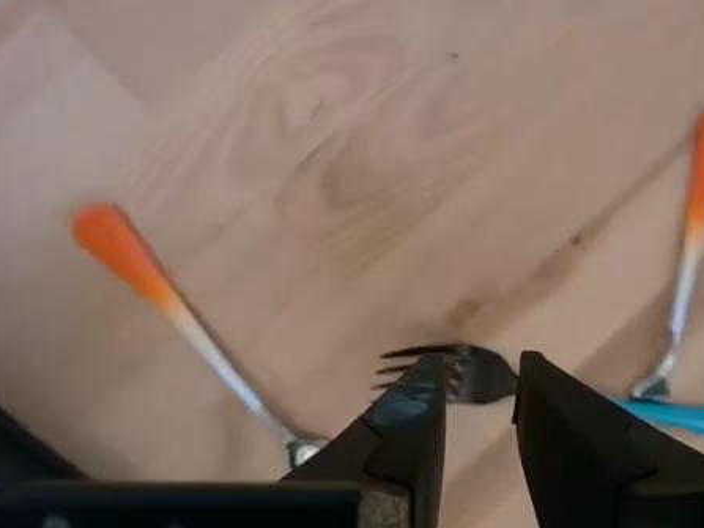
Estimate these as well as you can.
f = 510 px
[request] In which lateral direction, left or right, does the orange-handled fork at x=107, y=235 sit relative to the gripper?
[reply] Hmm, left.
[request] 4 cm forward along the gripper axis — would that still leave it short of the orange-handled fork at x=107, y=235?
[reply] Yes.
